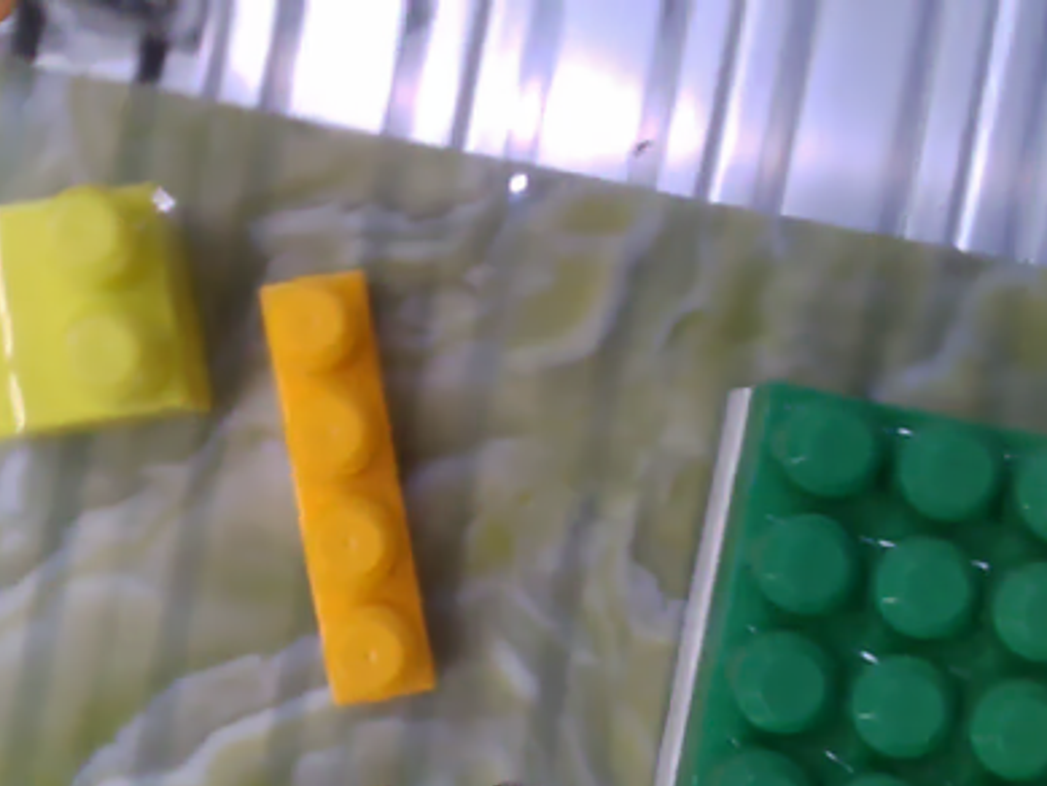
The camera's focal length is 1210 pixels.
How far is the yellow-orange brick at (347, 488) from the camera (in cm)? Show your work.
Real size: about 12.3 cm
Edges: (310, 277), (385, 698)
Size in pixels = sqrt((385 - 310)^2 + (698 - 277)^2) = 428 px
Distance = focal length * real size / size in pixels = 1210 * 12.3 / 428 = 34.8 cm
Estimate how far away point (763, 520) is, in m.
0.330
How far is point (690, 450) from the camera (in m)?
0.383
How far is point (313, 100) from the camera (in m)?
0.385
